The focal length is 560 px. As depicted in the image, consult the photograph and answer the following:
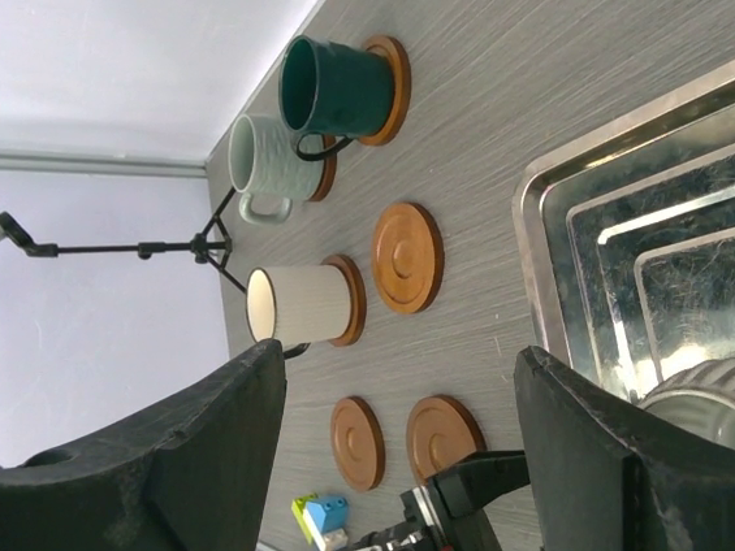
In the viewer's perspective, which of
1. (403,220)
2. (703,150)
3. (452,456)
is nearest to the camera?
(703,150)

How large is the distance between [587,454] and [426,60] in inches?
19.17

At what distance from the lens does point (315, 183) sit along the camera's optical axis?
67.9cm

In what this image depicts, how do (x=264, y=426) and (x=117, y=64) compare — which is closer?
(x=264, y=426)

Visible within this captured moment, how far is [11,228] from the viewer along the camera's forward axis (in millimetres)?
848

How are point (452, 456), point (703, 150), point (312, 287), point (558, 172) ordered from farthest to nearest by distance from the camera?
point (312, 287) → point (452, 456) → point (558, 172) → point (703, 150)

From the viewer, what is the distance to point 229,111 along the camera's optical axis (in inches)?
38.07

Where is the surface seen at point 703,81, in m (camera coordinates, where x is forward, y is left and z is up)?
(0.292, -0.183, 0.106)

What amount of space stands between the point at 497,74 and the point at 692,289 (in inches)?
8.91

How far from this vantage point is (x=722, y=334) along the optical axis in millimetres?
299

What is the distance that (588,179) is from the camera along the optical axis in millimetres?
371

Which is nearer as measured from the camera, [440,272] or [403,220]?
[440,272]

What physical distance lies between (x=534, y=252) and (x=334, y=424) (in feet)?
1.265

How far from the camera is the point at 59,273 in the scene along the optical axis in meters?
1.021

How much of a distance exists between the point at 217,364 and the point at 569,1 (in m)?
0.929

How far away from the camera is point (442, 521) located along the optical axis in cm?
25.9

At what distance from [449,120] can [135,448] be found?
1.496 ft

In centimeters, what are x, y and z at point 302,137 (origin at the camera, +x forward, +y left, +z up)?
(63.8, 7.1, 15.4)

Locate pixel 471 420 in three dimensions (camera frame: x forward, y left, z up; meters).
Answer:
(0.485, -0.092, -0.127)

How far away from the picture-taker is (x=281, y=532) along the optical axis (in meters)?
0.905

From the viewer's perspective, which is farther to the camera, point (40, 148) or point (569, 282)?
point (40, 148)

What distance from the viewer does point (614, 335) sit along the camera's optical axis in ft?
1.178

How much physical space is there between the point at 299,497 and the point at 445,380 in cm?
42.6
